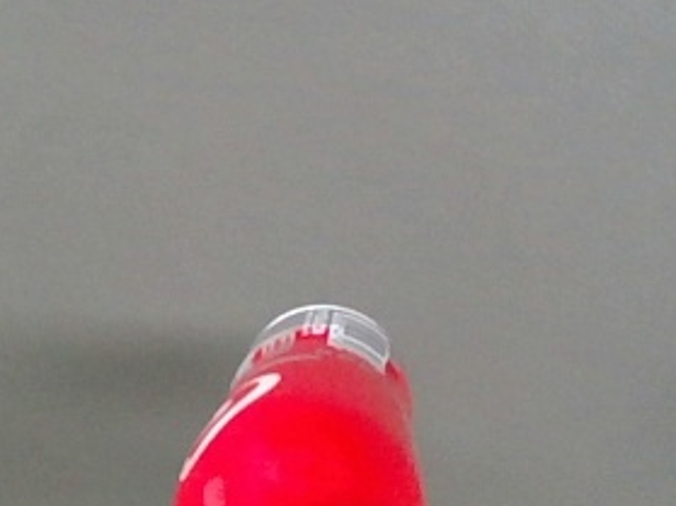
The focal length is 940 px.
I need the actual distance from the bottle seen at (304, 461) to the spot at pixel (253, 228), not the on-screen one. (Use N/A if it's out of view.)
0.394 meters
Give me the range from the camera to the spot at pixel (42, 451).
0.578 meters
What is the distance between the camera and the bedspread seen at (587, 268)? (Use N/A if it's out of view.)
N/A
